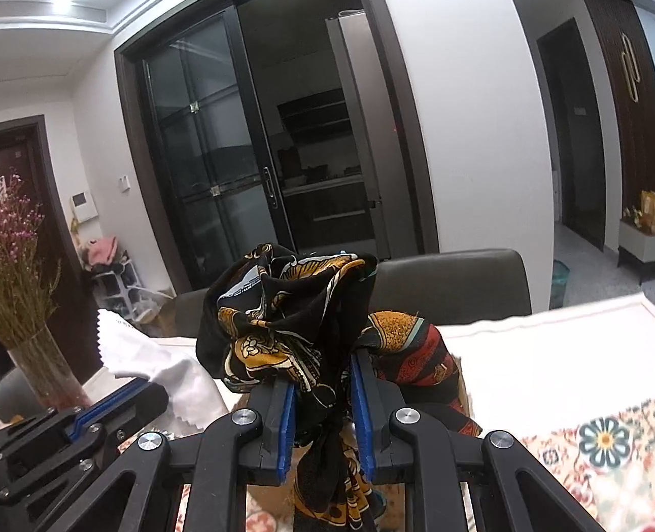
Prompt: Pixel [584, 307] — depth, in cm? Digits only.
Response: 50.2

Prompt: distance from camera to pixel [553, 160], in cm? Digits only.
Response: 270.9

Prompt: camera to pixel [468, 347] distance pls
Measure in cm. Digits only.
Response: 52.9

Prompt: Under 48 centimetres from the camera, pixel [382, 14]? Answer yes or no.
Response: no

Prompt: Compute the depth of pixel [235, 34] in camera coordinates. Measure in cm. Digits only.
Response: 125.1

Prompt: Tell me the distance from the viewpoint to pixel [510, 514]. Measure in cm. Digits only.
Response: 3.9

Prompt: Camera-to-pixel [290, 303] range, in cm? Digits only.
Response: 10.6

